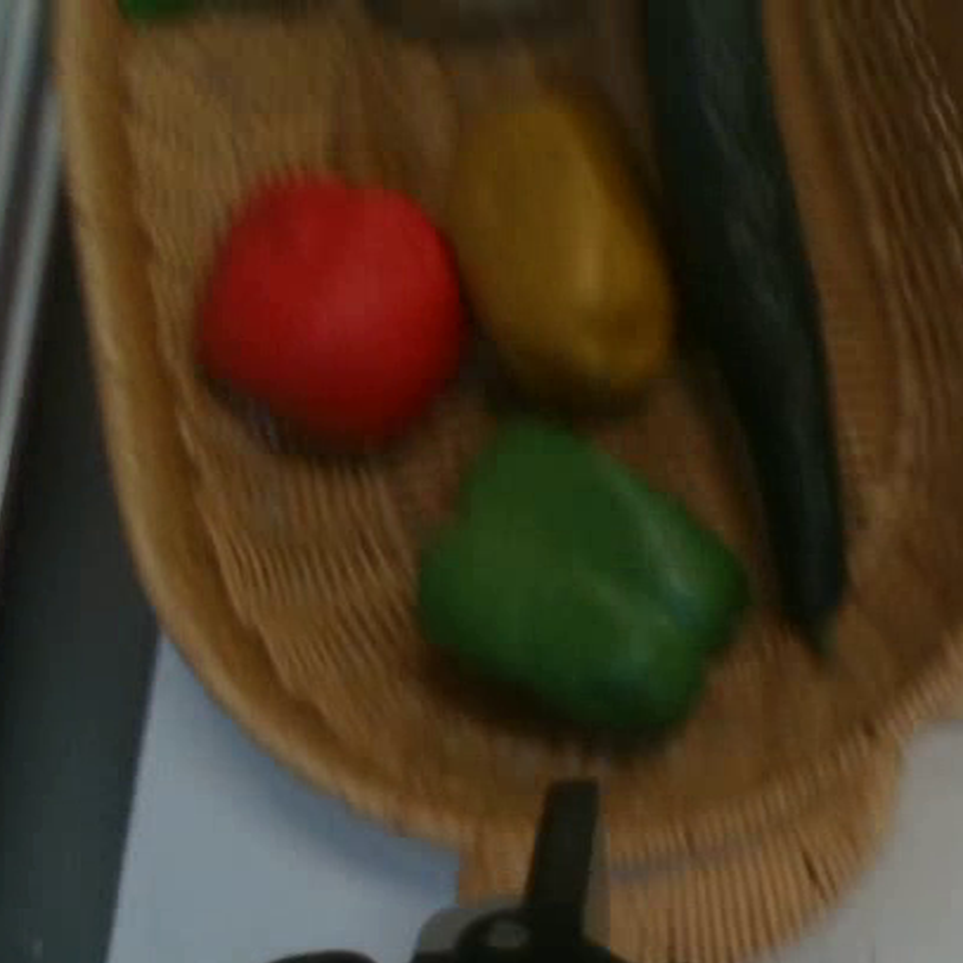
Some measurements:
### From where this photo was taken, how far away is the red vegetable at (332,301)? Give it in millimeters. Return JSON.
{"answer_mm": 395}

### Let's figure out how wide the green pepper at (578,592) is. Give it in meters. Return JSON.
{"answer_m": 0.082}

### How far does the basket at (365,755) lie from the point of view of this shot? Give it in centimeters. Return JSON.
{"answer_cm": 40.3}

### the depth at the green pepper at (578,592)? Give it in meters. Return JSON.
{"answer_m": 0.374}

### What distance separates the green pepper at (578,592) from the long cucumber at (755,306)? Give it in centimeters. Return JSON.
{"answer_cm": 9.1}

